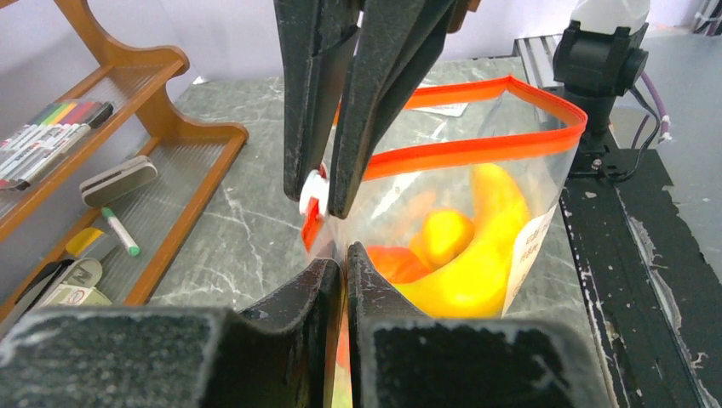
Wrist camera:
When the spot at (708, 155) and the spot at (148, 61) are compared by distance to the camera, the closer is the spot at (708, 155).
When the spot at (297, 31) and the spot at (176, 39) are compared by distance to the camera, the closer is the spot at (297, 31).
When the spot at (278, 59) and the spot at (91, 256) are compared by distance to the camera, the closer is the spot at (91, 256).
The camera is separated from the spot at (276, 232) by 48 centimeters.
